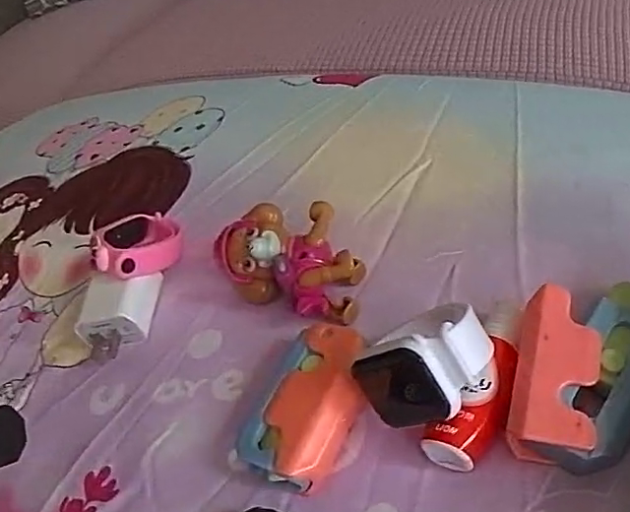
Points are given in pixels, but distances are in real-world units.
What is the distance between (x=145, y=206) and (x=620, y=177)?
0.299m

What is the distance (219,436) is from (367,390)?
80 mm

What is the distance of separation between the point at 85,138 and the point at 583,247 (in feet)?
1.441

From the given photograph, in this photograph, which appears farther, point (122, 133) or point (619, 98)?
point (122, 133)

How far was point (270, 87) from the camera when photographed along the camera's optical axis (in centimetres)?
48.7

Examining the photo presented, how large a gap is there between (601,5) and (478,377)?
441mm

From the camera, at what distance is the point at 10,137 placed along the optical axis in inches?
24.64

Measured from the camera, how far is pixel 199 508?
234 millimetres

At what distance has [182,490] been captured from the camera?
0.799ft

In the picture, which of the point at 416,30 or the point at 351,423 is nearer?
the point at 351,423

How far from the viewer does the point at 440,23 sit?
51.9cm

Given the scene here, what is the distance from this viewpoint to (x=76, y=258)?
15.41 inches

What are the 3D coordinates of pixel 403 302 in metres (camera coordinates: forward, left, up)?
(0.280, -0.041, -0.022)

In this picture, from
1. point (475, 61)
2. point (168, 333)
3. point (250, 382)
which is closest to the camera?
point (250, 382)

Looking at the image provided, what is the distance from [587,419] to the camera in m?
0.188

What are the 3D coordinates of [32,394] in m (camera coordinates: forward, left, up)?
(0.319, 0.167, -0.068)

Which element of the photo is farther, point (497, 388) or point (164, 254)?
point (164, 254)

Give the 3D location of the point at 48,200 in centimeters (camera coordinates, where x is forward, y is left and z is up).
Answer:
(45.9, 21.8, 5.3)

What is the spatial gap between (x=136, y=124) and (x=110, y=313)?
9.96 inches

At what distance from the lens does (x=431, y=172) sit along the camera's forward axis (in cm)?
34.1

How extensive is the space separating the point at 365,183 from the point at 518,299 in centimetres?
12.6

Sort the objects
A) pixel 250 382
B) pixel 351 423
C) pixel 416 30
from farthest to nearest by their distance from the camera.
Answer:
pixel 416 30
pixel 250 382
pixel 351 423

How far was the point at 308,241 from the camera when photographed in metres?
0.293
